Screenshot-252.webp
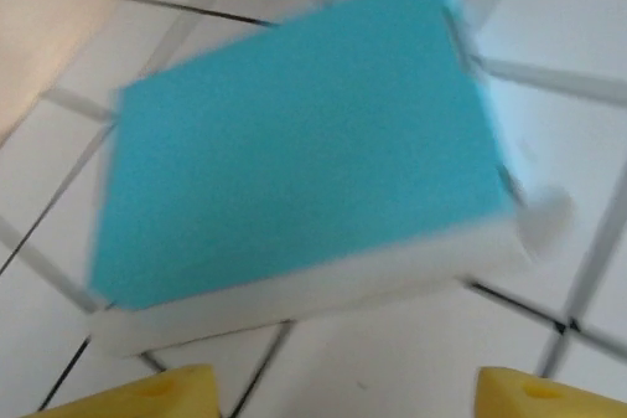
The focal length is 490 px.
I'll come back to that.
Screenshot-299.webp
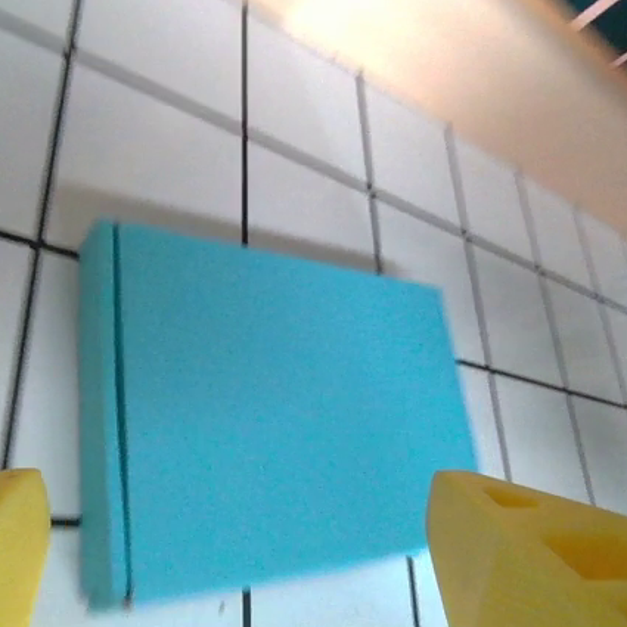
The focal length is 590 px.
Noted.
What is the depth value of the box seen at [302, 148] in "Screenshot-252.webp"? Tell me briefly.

About 22 centimetres.

